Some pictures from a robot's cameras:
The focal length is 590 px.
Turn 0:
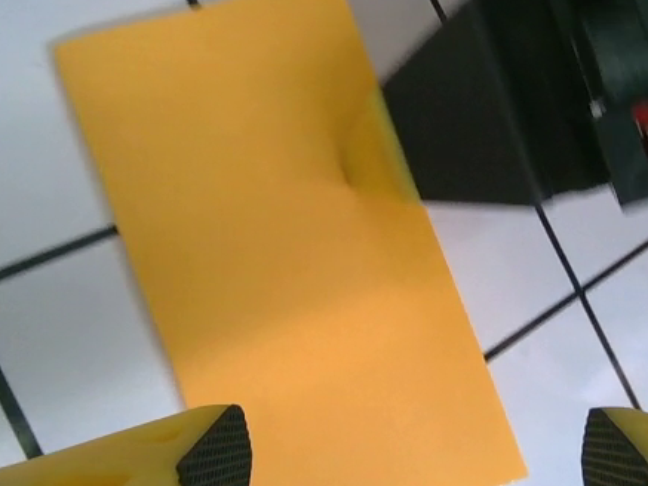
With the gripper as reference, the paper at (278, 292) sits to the left.
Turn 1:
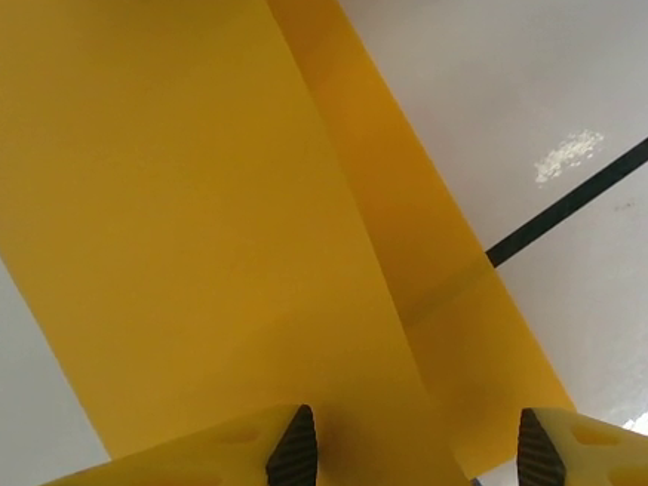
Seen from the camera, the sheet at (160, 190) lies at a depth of 12.8 cm.
